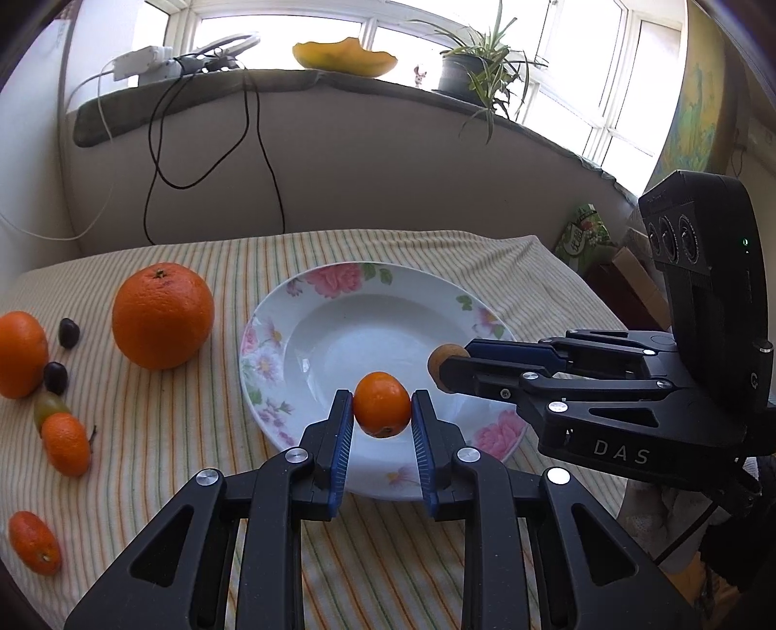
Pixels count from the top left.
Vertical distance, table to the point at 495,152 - 100 millimetres
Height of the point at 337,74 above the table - 188 millimetres
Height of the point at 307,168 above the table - 24 millimetres
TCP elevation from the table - 43 millimetres
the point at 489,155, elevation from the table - 90 millimetres
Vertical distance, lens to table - 156 millimetres
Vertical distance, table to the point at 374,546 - 0 millimetres
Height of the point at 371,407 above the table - 56 millimetres
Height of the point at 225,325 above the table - 0 millimetres
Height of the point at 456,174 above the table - 36 millimetres
